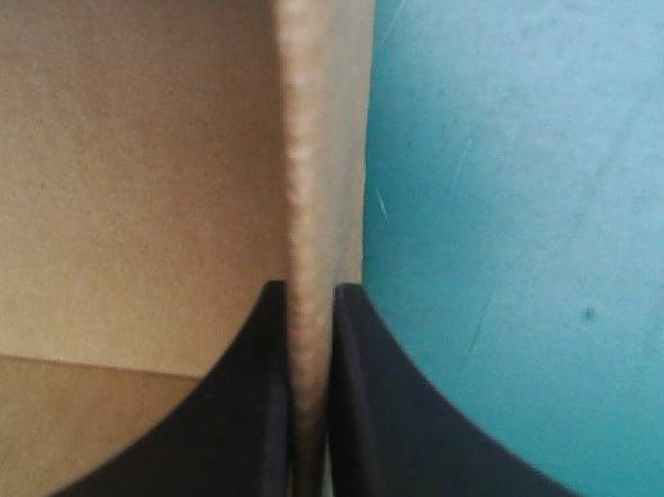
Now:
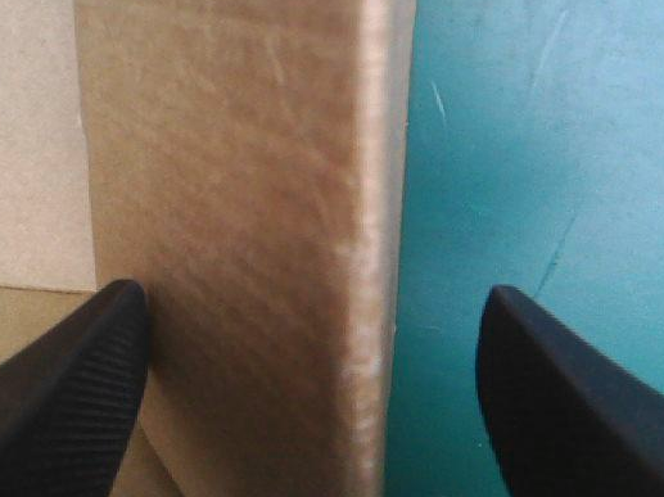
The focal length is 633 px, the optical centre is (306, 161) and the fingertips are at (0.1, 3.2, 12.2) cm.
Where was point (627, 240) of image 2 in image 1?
[531, 316]
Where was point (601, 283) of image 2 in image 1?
[515, 351]
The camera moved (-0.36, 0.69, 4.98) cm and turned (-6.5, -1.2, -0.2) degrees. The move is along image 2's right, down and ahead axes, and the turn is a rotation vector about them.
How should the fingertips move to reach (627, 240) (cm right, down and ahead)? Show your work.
Same point in image 1: (531, 316)
Lens distortion: small
With the camera's turn undone = (531, 316) rotated by (6.5, 1.2, 0.2) degrees = (541, 243)
Disparity in x = 541 − 627 = -86 px
Pixels from centre = 541 − 306 = 235 px
Depth = (focal length × move right − pixels from centre × move ahead) ÷ disparity = (633 × (-0.36) − 235 × 4.98) ÷ (-86) = (-227.88 − 1170.3) ÷ (-86) = -1398.18 ÷ (-86) = 16.3 cm
Right of the camera = (x − centre x) × depth ÷ focal length = (627 − 306) × 16.3 ÷ 633 = 8.3 cm
Down from the camera = (y − centre y) × depth ÷ focal length = (240 − 161) × 16.3 ÷ 633 = 2.0 cm
From the fingertips = (right, down, depth) − fingertips = (8.3, 2.0, 16.3) − (0.1, 3.2, 12.2) = (8.2, -1.2, 4.1) cm
Between the fingers? no
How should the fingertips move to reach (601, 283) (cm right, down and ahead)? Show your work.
Same point in image 1: (515, 351)
Lens distortion: small
With the camera's turn undone = (515, 351) rotated by (6.5, 1.2, 0.2) degrees = (523, 277)
Disparity in x = 523 − 601 = -78 px
Pixels from centre = 523 − 306 = 217 px
Depth = (focal length × move right − pixels from centre × move ahead) ÷ disparity = (633 × (-0.36) − 217 × 4.98) ÷ (-78) = (-227.88 − 1080.66) ÷ (-78) = -1308.54 ÷ (-78) = 16.8 cm
Right of the camera = (x − centre x) × depth ÷ focal length = (601 − 306) × 16.8 ÷ 633 = 7.8 cm
Down from the camera = (y − centre y) × depth ÷ focal length = (283 − 161) × 16.8 ÷ 633 = 3.2 cm
From the fingertips = (right, down, depth) − fingertips = (7.8, 3.2, 16.8) − (0.1, 3.2, 12.2) = (7.7, 0.0, 4.6) cm
Between the fingers? no
